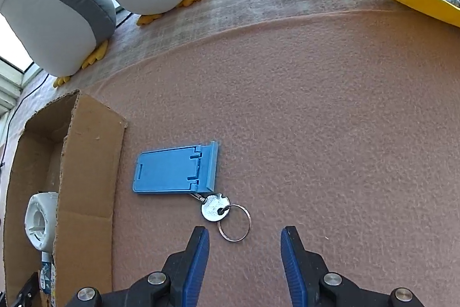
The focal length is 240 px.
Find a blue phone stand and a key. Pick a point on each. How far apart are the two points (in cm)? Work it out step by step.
Blue phone stand: pixel (173, 170), depth ~ 18.0 cm
Key: pixel (215, 207), depth ~ 16.4 cm
Offset in the image plane ~ 4.3 cm
Depth offset = 18.0 - 16.4 = 1.6 cm
Straight-line distance = sqrt(offset in the image plane**2 + depth offset**2) = sqrt(4.3**2 + 1.6**2) = 4.6 cm
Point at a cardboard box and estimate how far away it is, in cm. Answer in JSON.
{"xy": [86, 172], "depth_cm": 16.3}
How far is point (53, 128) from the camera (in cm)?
22.9
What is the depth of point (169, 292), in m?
0.07
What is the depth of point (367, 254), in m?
0.13
